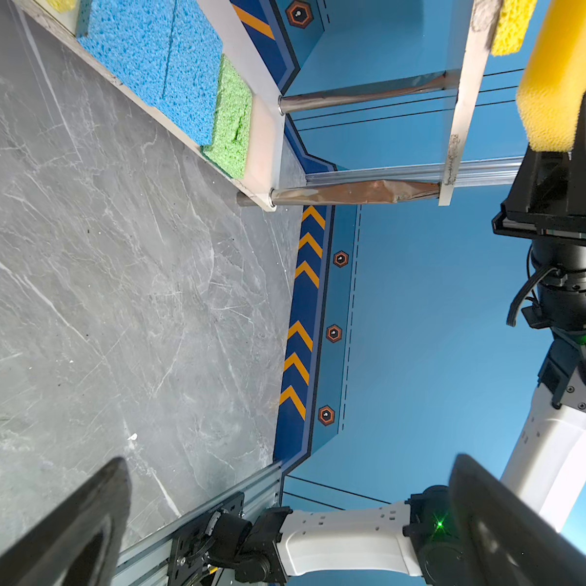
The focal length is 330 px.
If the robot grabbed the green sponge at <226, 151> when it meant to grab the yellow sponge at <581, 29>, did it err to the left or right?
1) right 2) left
2)
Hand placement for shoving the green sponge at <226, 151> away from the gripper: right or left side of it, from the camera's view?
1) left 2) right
2)
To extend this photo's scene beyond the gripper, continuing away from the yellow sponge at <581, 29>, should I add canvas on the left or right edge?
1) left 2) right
1)
